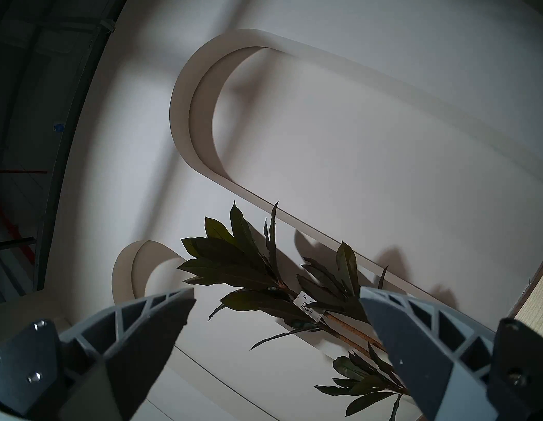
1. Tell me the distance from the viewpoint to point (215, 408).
Roughly 1.46 m.
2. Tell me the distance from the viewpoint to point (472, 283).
Roughly 1.11 m.
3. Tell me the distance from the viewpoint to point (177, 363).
Roughly 1.63 m.
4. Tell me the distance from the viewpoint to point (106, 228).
Roughly 1.63 m.
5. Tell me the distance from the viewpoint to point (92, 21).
Roughly 1.46 m.
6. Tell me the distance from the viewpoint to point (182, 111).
Roughly 1.49 m.
